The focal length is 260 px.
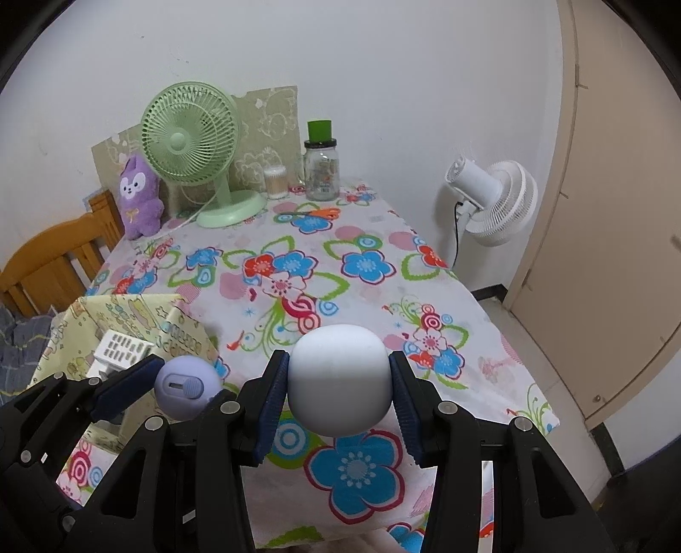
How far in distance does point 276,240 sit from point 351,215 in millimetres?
164

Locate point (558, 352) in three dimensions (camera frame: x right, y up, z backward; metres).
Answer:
(1.081, -0.297, -0.921)

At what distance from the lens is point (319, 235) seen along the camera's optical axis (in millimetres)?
459

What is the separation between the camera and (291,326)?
308 mm

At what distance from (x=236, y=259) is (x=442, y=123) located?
27.53 inches

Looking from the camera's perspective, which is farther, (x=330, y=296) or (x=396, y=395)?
(x=330, y=296)

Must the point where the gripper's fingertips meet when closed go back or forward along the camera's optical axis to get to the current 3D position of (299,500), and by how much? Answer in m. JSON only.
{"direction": "forward", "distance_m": 0.035}

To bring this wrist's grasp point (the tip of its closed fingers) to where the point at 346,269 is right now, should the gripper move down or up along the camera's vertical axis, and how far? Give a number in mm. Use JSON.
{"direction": "up", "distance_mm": 69}

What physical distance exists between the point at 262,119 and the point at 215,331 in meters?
0.532

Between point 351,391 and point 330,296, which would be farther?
point 330,296

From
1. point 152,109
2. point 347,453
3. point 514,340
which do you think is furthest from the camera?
point 514,340

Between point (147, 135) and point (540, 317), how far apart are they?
1.600m

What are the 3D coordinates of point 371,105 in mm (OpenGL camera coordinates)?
(88, 494, -567)

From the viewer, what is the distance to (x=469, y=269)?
1094 mm

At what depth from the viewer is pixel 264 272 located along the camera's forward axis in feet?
1.274

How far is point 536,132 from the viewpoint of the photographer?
675 mm

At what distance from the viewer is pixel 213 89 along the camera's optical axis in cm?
30.4

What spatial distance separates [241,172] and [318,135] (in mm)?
249

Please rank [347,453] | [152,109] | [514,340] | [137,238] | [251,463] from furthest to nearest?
[514,340] > [137,238] > [152,109] > [347,453] > [251,463]

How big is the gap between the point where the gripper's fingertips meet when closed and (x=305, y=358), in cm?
2.3

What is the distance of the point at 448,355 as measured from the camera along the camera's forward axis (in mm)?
268

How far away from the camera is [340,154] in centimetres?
64.4

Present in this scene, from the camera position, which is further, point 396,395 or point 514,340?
point 514,340

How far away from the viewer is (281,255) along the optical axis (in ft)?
1.381

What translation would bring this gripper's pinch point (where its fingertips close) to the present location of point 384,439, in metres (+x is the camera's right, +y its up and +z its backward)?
(0.040, -0.096, -0.076)

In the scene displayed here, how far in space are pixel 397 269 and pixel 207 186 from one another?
1.805 feet

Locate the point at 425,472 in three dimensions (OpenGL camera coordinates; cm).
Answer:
(7.5, -15.6, -17.7)
